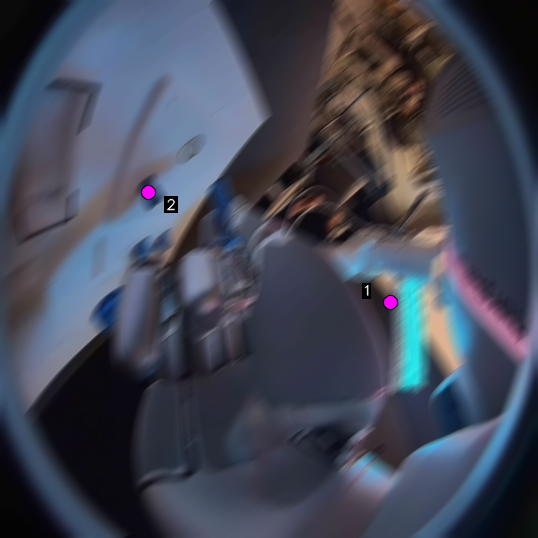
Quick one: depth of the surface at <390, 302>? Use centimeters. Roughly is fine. About 160 centimetres.
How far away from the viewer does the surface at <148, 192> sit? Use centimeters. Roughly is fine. It's roughly 10 centimetres from the lens.
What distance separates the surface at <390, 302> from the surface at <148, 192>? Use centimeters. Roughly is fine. That's roughly 239 centimetres.
